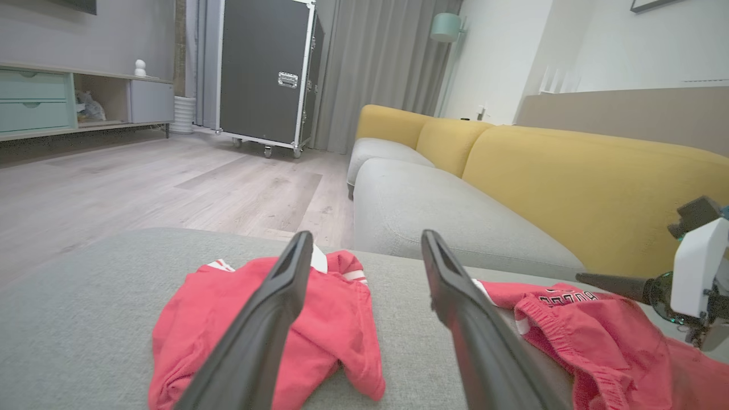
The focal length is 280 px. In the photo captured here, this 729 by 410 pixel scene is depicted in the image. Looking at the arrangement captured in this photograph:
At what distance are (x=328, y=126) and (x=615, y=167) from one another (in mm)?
3142

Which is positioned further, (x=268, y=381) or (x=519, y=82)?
(x=519, y=82)

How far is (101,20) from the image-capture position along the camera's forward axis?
189.6cm

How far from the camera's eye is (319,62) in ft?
9.827

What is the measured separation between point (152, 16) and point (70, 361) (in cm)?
336.0

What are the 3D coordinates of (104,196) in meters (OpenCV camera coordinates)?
(-1.168, -0.095, 1.204)

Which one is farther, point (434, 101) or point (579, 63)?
point (434, 101)

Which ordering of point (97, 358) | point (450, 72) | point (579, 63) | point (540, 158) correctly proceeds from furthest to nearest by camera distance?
point (450, 72) > point (579, 63) > point (540, 158) > point (97, 358)

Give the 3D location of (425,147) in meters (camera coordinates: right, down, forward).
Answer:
(0.531, -0.611, 2.422)

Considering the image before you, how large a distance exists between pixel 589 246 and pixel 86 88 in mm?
3007

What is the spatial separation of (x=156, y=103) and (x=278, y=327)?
2822 millimetres

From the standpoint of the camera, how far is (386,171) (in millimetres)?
1206

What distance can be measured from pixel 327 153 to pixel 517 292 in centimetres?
321.5

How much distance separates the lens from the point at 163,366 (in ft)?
0.555

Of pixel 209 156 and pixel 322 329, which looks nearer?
pixel 322 329

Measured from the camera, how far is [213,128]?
3246 millimetres

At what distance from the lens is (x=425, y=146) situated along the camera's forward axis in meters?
2.430

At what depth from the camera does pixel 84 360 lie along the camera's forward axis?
190mm

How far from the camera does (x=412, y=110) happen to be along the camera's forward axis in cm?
348.8

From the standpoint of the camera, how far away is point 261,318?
7.5 cm

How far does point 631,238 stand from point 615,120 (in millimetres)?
715

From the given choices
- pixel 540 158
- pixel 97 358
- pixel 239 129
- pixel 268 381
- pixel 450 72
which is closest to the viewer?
pixel 268 381

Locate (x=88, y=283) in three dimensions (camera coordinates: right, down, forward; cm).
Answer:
(-27.8, 6.6, 26.7)
